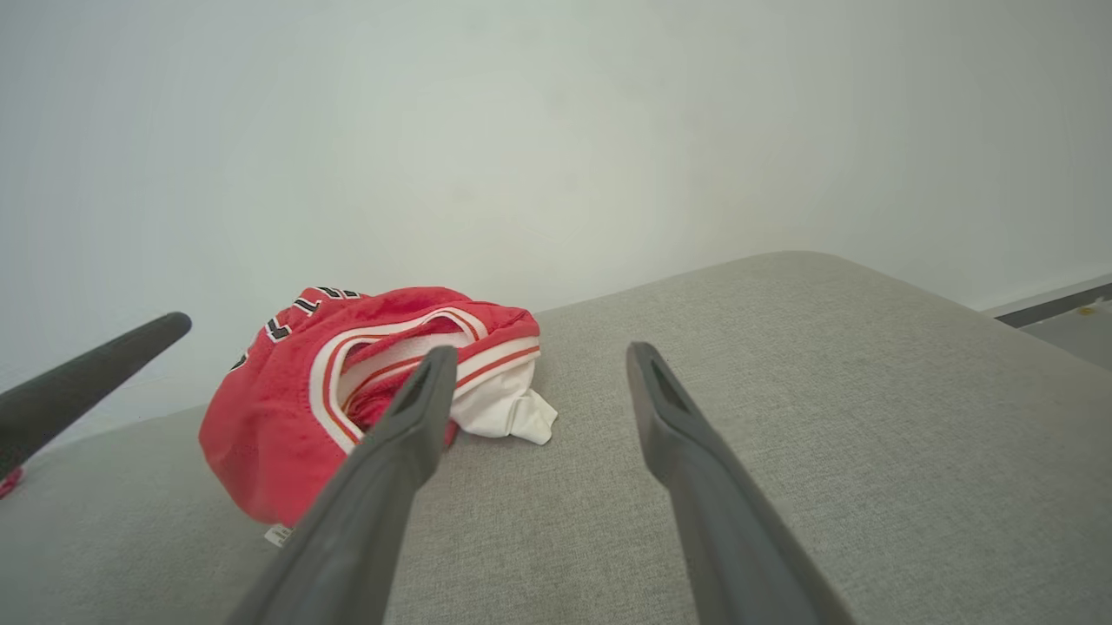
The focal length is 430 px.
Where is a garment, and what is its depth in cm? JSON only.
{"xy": [310, 384], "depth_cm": 23.2}
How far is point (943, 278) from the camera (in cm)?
67.1
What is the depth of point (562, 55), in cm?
50.2
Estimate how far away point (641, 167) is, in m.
0.564
